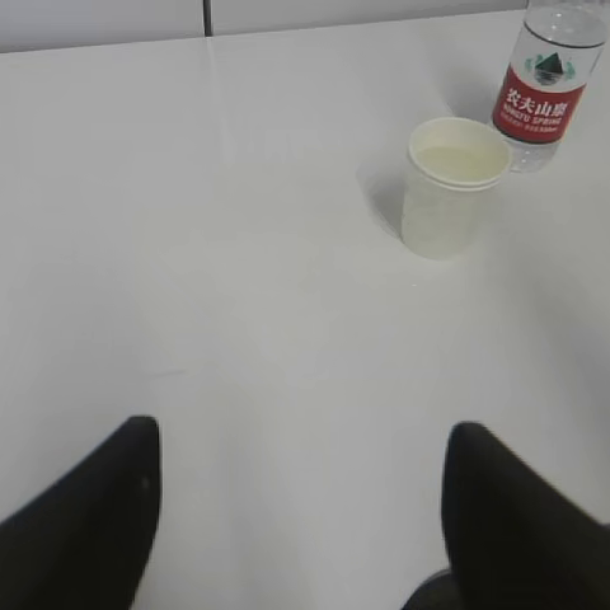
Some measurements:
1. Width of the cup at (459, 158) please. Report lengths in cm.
6
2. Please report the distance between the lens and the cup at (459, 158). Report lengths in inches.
17
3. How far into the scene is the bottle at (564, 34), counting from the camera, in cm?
47
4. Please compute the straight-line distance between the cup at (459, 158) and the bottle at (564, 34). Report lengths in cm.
13
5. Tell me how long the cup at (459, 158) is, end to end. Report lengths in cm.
10
